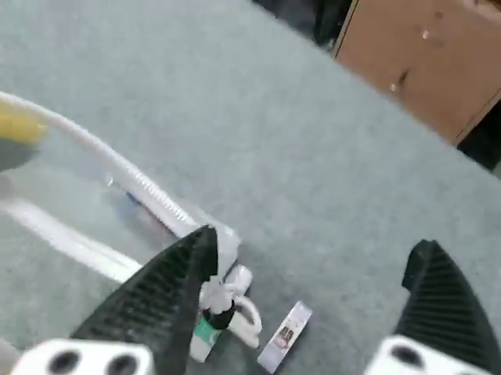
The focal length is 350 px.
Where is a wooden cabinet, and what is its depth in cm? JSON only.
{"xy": [423, 55], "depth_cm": 105.3}
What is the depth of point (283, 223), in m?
0.365
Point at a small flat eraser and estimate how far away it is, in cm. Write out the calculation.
Pixel: (285, 338)
Edges: (276, 331), (294, 343)
Apparent size = sqrt((294 - 276)^2 + (343 - 331)^2) = 22 px
Physical size: about 1.7 cm
Depth = focal length * physical size / apparent size = 350 * 1.7 / 22 = 27.0 cm
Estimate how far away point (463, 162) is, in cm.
43.9
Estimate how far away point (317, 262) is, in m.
0.346
